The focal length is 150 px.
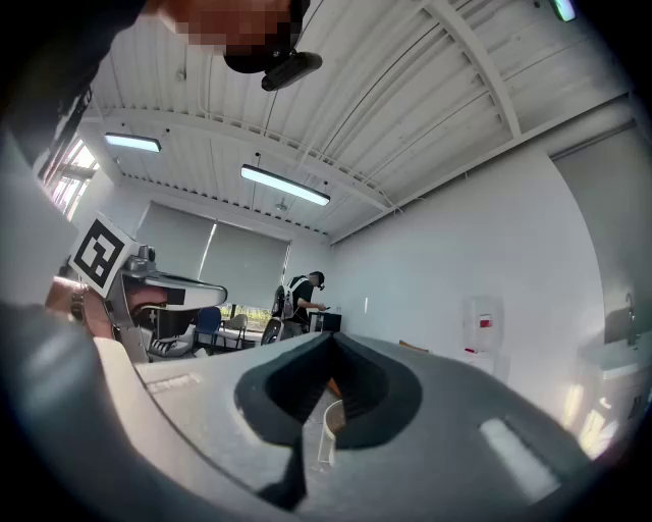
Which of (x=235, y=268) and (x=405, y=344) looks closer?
(x=405, y=344)

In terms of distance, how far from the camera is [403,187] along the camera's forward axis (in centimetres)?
207.5

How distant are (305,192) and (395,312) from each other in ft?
6.81

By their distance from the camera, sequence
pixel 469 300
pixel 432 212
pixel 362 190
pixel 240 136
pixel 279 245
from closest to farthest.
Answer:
1. pixel 469 300
2. pixel 240 136
3. pixel 432 212
4. pixel 362 190
5. pixel 279 245

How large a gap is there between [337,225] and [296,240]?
108.0 centimetres

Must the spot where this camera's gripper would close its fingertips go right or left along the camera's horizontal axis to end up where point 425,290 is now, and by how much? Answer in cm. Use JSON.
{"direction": "right", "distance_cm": 118.7}

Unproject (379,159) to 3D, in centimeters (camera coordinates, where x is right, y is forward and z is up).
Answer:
(63.7, 171.7, 127.9)

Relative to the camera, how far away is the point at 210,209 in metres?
2.87

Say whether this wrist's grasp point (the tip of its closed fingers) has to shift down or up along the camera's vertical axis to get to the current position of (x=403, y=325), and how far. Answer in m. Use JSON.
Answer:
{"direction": "down", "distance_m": 0.833}

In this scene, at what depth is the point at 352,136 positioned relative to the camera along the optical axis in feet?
4.78

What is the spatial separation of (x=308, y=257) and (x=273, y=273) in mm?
936

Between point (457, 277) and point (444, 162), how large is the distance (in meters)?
1.44

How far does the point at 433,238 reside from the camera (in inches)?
68.75

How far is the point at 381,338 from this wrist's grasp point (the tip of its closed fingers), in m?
2.40

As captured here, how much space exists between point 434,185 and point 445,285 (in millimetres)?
1297

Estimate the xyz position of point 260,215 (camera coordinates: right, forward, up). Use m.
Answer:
(-1.596, 3.262, 0.996)

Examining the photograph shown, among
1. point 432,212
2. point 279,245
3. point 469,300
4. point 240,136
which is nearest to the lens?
point 469,300

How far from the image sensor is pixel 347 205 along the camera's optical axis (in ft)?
8.94

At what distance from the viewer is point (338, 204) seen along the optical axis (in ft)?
8.99

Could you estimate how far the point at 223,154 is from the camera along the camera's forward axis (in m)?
1.73

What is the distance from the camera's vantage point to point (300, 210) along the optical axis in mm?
3061

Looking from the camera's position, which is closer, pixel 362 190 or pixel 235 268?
pixel 362 190

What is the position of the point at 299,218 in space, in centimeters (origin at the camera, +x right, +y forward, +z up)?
(-70.7, 339.6, 92.3)

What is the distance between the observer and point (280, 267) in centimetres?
357.7

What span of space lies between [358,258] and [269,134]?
100.73 inches

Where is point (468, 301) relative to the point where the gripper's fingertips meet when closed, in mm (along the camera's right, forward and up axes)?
(1236, 957, -323)

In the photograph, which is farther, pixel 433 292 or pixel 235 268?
pixel 235 268
